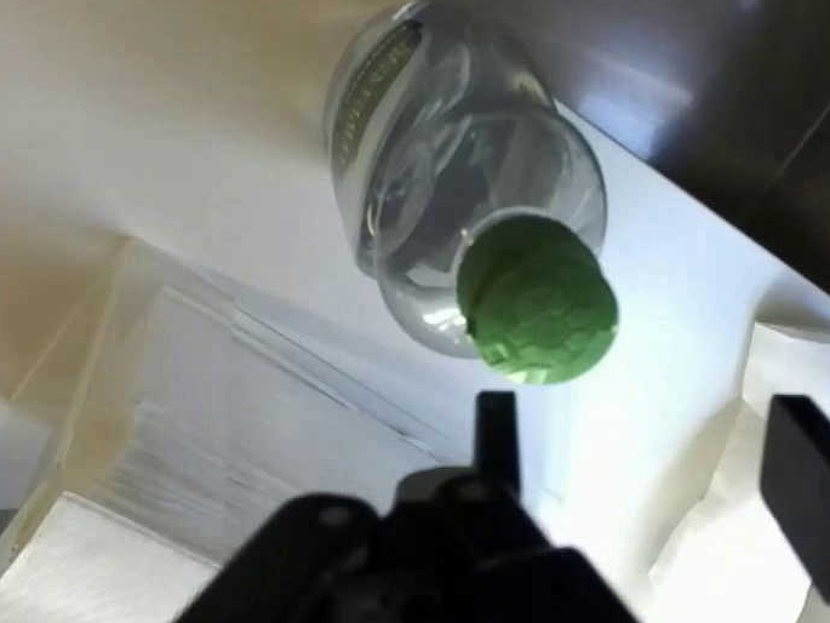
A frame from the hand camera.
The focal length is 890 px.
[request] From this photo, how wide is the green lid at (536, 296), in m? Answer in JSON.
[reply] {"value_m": 0.029}
